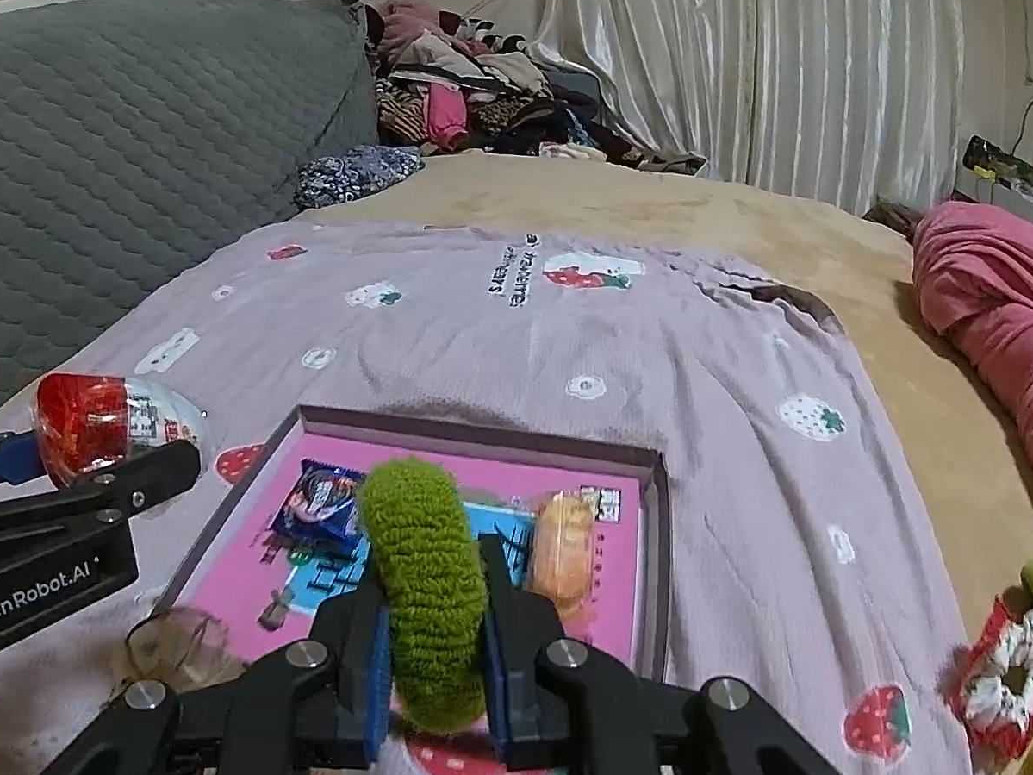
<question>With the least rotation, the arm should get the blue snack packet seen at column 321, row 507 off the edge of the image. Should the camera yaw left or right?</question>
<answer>right</answer>
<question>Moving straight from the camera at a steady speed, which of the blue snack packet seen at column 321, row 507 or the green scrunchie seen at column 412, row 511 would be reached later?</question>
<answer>the blue snack packet</answer>
